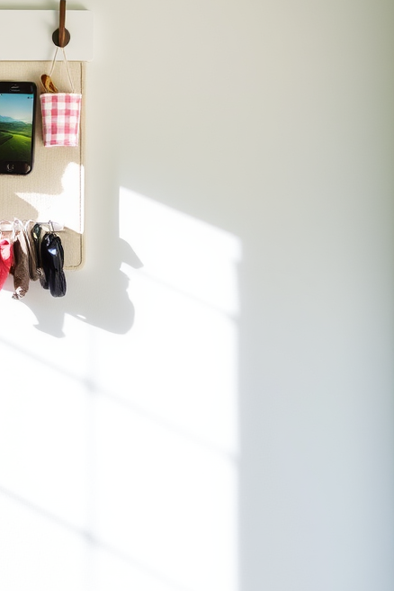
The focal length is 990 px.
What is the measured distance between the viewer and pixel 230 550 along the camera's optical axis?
2217 millimetres

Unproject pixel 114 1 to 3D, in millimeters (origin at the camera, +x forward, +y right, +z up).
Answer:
(2148, -180, 640)

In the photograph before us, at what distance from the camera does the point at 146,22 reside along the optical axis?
2158mm

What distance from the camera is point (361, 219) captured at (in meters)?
2.23

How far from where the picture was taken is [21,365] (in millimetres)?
2155

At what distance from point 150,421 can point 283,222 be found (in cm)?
53

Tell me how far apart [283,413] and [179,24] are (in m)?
0.88

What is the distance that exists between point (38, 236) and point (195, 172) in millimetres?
374

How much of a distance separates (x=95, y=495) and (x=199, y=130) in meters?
0.84

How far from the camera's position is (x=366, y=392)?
2249 mm

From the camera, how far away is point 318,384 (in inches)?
88.0

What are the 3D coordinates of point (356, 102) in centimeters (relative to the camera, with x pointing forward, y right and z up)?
(222, 35, 42)

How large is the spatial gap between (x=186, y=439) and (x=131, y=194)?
0.55 m

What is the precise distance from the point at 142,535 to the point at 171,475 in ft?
0.49

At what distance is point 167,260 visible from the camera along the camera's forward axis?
86.0 inches

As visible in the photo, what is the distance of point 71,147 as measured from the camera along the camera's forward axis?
6.99 feet

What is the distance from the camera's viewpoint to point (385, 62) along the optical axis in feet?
7.28

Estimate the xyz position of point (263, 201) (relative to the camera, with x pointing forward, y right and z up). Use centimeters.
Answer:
(221, 14, 21)
